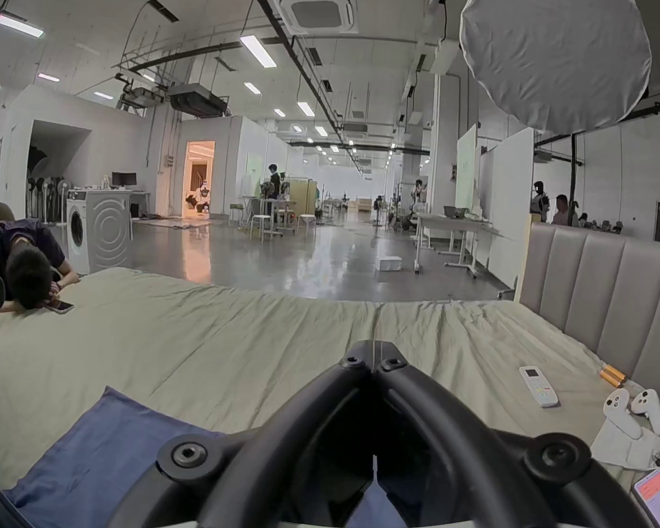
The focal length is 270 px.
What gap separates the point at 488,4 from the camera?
22.35 inches

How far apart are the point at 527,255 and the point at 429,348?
626mm

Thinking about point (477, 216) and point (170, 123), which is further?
point (170, 123)

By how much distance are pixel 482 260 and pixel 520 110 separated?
9.579 feet

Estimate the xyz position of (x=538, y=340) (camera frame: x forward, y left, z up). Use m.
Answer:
(0.627, -0.610, -0.258)

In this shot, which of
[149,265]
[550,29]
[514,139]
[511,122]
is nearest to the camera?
[550,29]

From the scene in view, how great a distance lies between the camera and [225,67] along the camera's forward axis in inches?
222.23

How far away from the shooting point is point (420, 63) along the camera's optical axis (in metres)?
5.099

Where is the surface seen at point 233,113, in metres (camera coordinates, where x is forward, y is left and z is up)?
(6.841, 3.043, 4.289)

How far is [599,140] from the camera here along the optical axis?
434.4 cm

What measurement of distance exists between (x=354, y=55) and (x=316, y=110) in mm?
2069

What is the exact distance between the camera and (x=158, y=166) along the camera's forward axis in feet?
20.383

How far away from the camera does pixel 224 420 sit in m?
0.413

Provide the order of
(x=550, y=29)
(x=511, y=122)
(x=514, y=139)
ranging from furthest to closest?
(x=511, y=122)
(x=514, y=139)
(x=550, y=29)

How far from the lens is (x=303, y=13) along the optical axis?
2.399 metres

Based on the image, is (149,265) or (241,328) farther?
(149,265)

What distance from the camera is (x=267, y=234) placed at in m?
5.518

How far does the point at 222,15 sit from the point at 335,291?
5669 millimetres

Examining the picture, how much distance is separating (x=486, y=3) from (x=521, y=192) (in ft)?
7.132

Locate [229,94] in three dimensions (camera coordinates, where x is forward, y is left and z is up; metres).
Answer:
(6.437, 3.126, 4.712)

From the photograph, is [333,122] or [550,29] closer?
[550,29]

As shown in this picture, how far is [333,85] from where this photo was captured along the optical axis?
6.832 m

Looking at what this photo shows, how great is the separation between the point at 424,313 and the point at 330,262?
287.8cm
